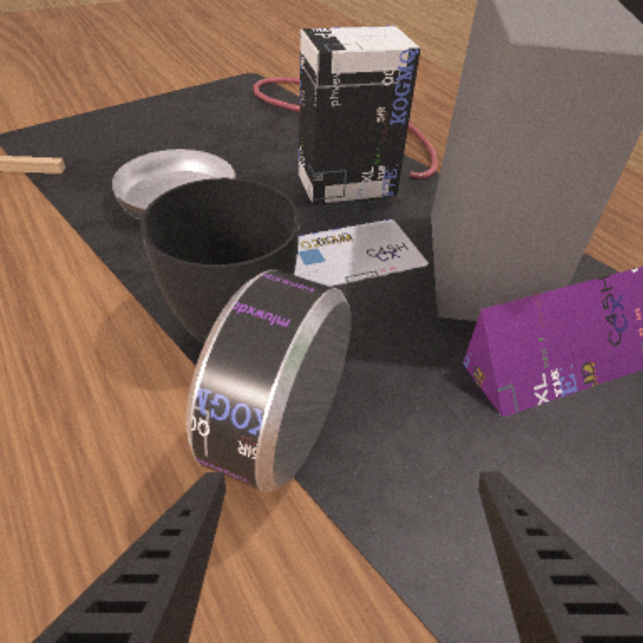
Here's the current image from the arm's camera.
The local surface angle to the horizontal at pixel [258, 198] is 88°.
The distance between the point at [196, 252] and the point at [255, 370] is 14.7cm.
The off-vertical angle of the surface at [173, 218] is 3°.
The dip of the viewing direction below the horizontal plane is 45°.
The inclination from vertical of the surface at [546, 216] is 0°.
